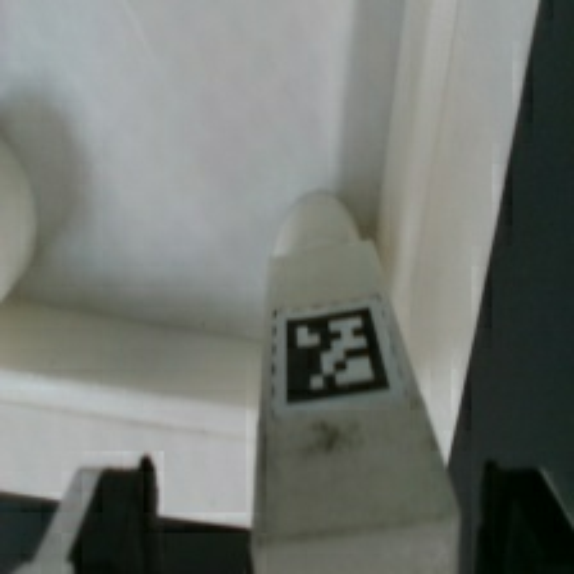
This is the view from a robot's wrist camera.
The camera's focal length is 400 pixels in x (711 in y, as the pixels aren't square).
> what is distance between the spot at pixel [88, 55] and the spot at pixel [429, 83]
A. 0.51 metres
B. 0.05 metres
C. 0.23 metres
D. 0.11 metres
D
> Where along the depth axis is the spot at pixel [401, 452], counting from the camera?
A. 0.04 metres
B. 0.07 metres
B
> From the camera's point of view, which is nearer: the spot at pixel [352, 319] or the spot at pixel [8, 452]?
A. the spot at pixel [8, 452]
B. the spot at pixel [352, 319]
B
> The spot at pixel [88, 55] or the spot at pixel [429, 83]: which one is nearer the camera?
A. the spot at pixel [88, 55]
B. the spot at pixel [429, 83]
B
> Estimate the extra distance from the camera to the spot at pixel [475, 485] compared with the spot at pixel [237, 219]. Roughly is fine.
0.03 metres.
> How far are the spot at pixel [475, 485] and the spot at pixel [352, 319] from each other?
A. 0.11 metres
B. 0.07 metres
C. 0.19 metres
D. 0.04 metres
A
